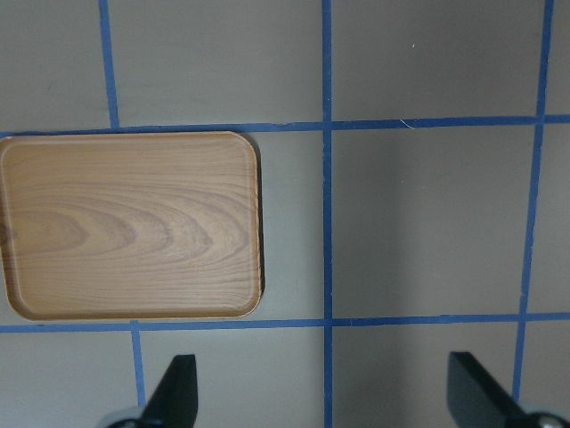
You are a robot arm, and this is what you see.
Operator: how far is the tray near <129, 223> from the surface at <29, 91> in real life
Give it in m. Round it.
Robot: 0.18 meters.
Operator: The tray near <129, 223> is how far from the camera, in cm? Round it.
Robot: 49 centimeters.
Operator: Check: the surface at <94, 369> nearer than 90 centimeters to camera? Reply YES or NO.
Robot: YES.
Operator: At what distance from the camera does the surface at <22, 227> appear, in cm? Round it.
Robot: 49 centimeters.
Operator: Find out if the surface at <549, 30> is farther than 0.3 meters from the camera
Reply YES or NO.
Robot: YES.
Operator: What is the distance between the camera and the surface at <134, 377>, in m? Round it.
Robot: 0.53 meters.
